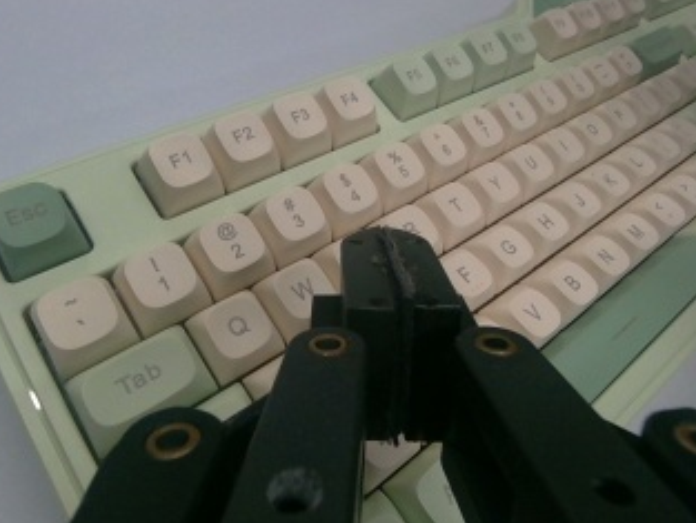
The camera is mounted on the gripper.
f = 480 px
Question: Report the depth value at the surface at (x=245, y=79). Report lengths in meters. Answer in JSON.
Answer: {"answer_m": 0.198}

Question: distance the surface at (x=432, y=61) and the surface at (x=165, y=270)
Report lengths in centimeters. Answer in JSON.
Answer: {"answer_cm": 11.7}

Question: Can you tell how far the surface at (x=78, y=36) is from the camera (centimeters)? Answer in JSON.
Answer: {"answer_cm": 18.9}

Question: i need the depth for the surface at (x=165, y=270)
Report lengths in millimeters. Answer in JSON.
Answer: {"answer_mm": 108}

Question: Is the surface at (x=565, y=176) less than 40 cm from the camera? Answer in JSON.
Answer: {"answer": true}

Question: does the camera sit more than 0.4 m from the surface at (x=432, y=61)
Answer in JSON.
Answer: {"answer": false}

